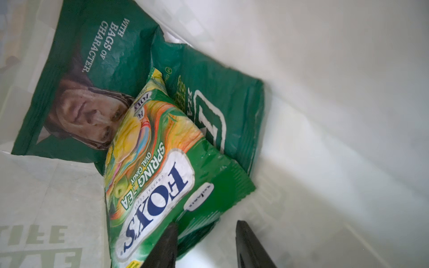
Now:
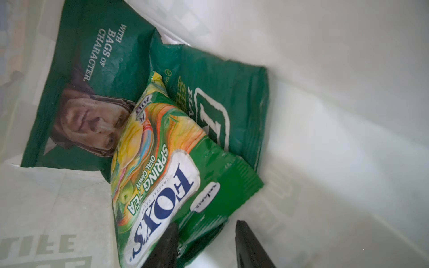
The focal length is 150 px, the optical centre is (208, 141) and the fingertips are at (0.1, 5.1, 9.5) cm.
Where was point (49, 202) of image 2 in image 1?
[40, 192]
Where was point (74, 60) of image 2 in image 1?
[73, 51]
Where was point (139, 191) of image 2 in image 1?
[133, 186]
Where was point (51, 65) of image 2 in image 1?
[49, 53]
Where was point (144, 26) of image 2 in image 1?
[148, 23]
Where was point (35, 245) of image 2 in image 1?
[25, 235]
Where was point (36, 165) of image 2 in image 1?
[28, 153]
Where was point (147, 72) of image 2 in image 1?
[147, 68]
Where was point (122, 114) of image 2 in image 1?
[119, 108]
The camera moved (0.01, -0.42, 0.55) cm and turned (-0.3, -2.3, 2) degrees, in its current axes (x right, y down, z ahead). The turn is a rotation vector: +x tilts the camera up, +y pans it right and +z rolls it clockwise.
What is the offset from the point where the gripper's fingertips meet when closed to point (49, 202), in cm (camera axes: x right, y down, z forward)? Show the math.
Match in image 1: (40, 192)
Lens distortion: small
Without the rotation = (40, 192) rotated by (0.3, 2.3, -2) degrees = (55, 194)
Shift in y = 194 - 202 = -8 px, too small to triangulate
Estimated depth ≈ 15.2 cm
Right of the camera ≈ -16.1 cm
Down from the camera ≈ 5.7 cm
From the fingertips = (right, down, depth) - fingertips = (-16.1, 5.7, 15.2) - (0.1, 5.1, 9.5) = (-16.2, 0.6, 5.7) cm
Between the fingers? no
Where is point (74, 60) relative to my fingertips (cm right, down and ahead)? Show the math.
Match in image 1: (73, 51)
Lens distortion: small
Without the rotation = (73, 51) rotated by (0.3, 2.3, -2) degrees = (80, 58)
Shift in x = 80 - 74 = 6 px, too small to triangulate
Estimated depth ≈ 12.6 cm
Right of the camera ≈ -11.2 cm
Down from the camera ≈ -6.3 cm
From the fingertips = (right, down, depth) - fingertips = (-11.2, -6.3, 12.6) - (0.1, 5.1, 9.5) = (-11.3, -11.4, 3.1) cm
Between the fingers? no
